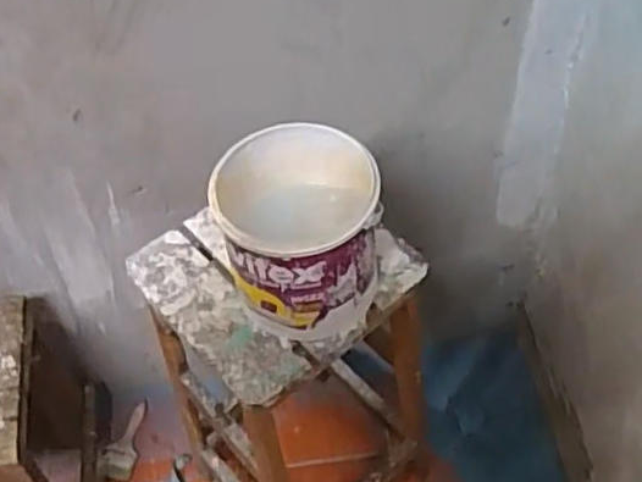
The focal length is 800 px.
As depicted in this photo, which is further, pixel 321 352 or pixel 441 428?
pixel 441 428

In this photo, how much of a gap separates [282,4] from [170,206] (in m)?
0.431

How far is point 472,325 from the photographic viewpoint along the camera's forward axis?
1631 millimetres

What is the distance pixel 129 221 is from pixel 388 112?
466mm

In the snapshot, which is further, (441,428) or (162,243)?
(441,428)

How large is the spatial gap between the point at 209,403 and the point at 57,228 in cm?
38.4

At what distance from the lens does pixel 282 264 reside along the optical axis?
85.2 cm

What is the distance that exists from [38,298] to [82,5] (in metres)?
0.611

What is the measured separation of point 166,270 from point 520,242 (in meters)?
0.694

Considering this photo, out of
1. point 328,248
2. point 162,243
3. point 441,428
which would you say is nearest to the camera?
point 328,248

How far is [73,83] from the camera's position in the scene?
1072mm

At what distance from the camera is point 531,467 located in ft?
4.879

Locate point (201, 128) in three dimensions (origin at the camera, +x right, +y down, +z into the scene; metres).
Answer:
(-0.174, -0.164, 1.161)

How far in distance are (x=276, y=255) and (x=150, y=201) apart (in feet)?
1.703

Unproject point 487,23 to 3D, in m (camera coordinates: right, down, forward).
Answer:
(0.222, -0.292, 1.077)

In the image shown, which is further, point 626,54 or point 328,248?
point 626,54

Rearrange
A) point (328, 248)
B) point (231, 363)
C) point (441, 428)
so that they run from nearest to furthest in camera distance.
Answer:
point (328, 248), point (231, 363), point (441, 428)

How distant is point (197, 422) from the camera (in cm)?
139.4

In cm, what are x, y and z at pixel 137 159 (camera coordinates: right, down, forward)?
(-27.9, -12.5, 120.6)

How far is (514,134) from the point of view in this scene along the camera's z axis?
125.2cm

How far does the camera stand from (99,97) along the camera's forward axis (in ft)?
3.599

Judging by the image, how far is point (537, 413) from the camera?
1.525 metres

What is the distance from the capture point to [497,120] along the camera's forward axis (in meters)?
1.209
